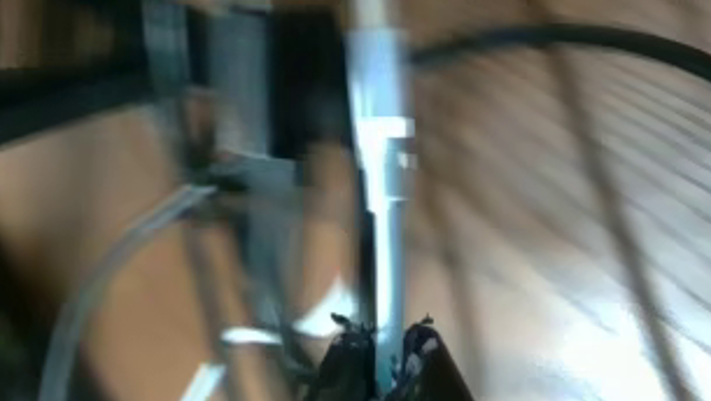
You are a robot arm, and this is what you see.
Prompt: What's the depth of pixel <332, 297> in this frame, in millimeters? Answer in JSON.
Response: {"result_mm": 253}

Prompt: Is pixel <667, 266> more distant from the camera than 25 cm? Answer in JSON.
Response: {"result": false}

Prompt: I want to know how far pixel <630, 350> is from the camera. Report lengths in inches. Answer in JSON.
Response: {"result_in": 7.1}

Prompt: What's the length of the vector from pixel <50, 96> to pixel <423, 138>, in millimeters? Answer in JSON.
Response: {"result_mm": 99}

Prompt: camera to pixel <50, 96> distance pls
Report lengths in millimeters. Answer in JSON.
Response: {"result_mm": 173}

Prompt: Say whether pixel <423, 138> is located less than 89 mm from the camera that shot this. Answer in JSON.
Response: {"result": false}

